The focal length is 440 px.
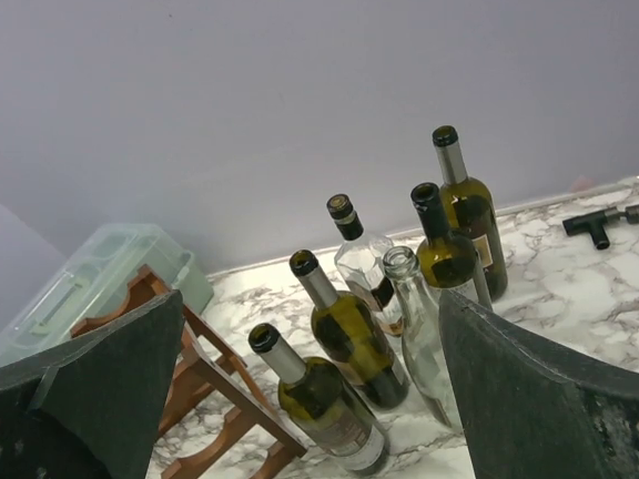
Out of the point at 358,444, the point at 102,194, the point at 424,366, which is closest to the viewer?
the point at 424,366

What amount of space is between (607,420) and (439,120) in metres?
0.679

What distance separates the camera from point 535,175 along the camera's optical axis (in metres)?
0.736

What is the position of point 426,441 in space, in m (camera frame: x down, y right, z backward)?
(0.263, 0.139, -0.555)

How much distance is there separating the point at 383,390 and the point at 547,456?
517 millimetres

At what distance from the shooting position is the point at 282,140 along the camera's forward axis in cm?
74.4

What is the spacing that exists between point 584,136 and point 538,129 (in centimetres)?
7.5

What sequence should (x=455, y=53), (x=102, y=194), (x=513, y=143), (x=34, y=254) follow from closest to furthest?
(x=455, y=53) < (x=513, y=143) < (x=102, y=194) < (x=34, y=254)

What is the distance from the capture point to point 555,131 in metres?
0.675

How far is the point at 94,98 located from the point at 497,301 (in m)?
0.728

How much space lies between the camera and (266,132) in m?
0.737

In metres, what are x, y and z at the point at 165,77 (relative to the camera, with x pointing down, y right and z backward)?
(-0.256, -0.242, -0.687)

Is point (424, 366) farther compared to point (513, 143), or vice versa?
point (513, 143)

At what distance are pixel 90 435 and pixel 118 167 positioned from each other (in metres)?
0.826

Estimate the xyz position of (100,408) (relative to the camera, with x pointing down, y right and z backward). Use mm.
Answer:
(37, -48, -95)

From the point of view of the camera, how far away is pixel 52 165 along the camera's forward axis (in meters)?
0.840

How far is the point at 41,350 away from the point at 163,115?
0.425m

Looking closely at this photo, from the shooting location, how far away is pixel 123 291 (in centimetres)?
76.6

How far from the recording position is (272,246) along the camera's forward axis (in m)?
0.931

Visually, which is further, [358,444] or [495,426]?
[358,444]

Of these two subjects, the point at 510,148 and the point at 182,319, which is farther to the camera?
the point at 510,148

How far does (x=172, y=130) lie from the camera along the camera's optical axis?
0.755m

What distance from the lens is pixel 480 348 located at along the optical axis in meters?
0.107
